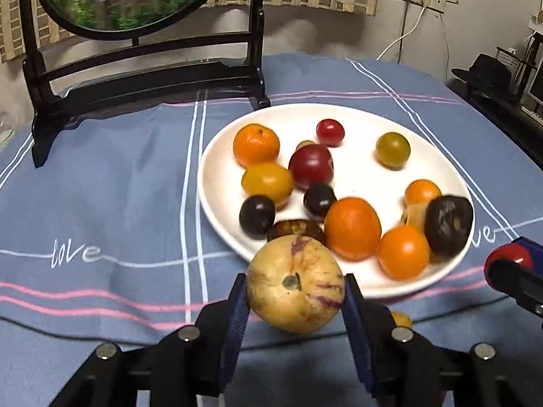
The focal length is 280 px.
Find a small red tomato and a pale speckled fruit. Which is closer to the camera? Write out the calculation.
Small red tomato: pixel (331, 132), depth ≈ 30.4 cm
Pale speckled fruit: pixel (295, 284), depth ≈ 10.3 cm
Comparison: 10.3 < 30.4
Answer: pale speckled fruit
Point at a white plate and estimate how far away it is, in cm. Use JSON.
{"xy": [359, 176], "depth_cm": 28.6}
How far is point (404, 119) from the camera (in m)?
0.378
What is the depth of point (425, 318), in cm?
18.0
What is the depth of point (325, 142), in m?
0.313
